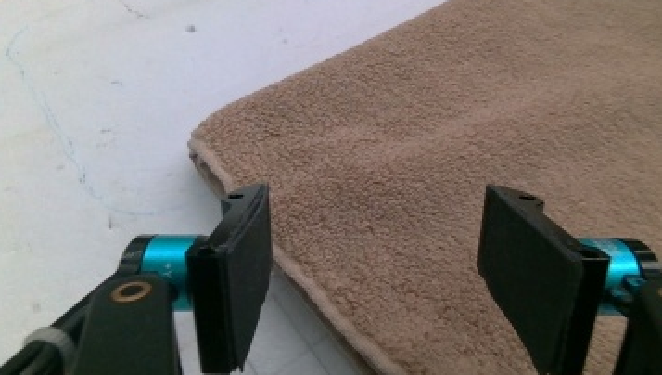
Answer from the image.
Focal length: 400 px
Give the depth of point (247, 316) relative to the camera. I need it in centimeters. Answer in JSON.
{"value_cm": 7.9}

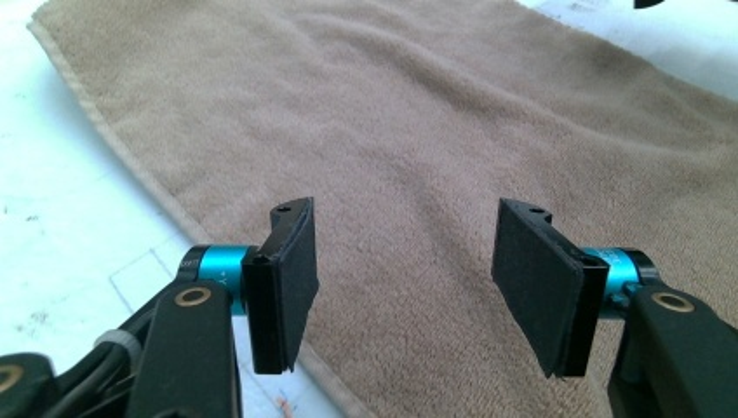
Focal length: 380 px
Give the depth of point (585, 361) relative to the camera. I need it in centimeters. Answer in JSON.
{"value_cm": 7.5}

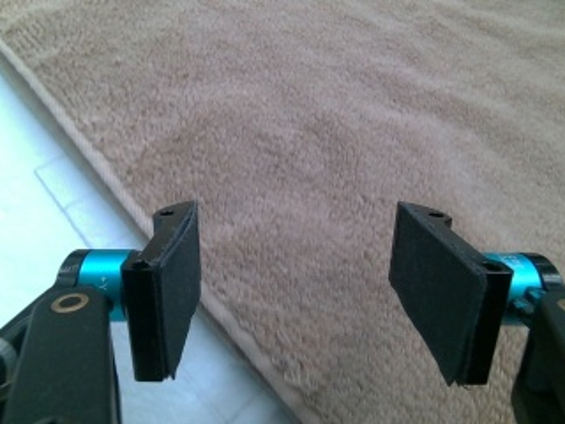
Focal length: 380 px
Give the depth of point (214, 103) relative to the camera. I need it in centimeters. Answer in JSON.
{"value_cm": 18.0}

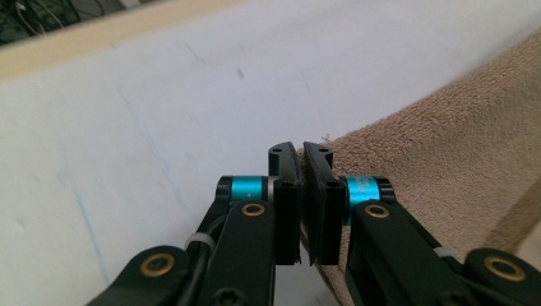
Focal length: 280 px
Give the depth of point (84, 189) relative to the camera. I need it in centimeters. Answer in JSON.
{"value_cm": 17.8}

